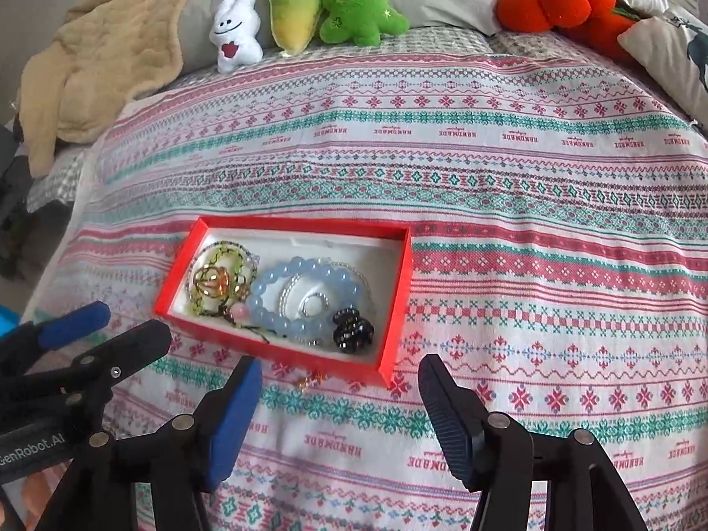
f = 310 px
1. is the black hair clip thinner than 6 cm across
Yes
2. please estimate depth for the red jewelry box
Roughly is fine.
17 cm
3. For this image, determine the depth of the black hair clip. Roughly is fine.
17 cm
